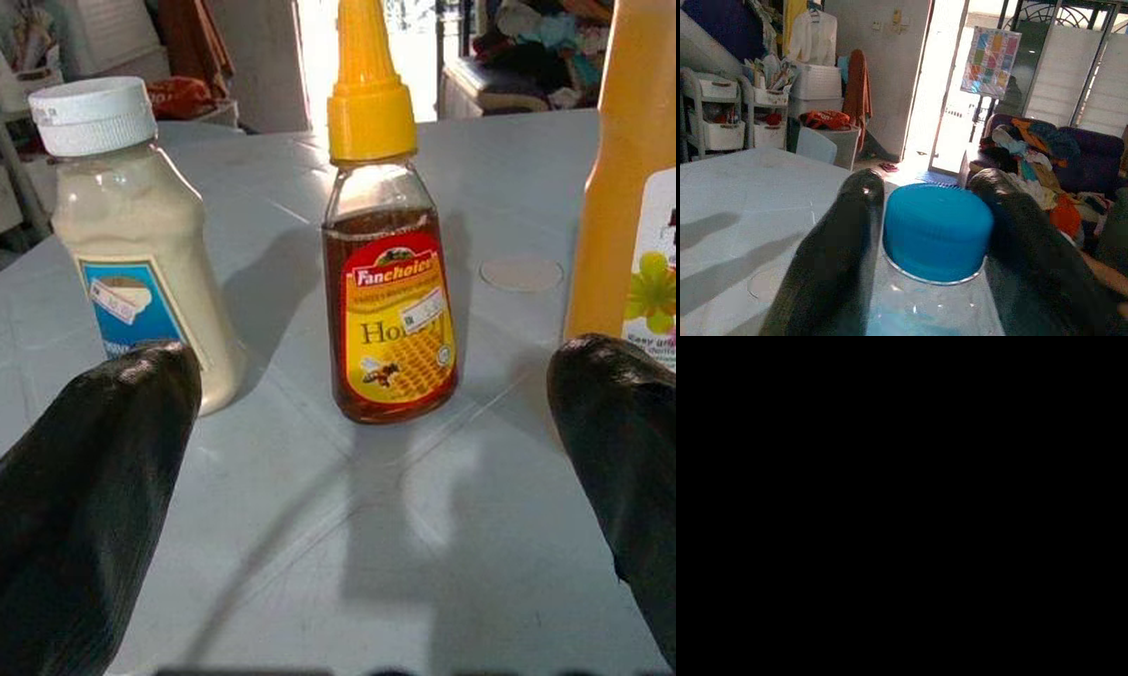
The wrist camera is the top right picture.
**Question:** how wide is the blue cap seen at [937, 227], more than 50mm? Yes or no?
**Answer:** No.

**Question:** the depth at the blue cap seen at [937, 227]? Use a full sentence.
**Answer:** The estimated depth of the blue cap seen at [937, 227] from the camera is 7.0cm.

